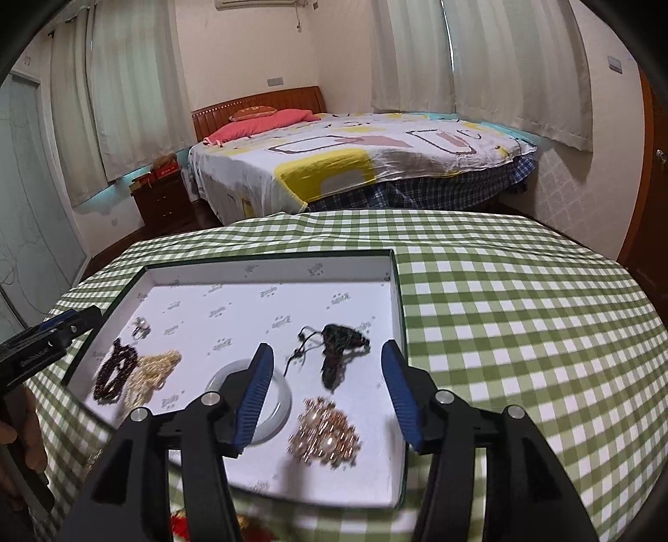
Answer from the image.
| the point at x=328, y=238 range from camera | 320 mm |
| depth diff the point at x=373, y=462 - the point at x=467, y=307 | -86 mm |
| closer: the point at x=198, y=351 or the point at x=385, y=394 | The point at x=385, y=394 |
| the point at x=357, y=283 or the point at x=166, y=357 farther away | The point at x=357, y=283 |
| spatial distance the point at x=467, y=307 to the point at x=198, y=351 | 257 mm |
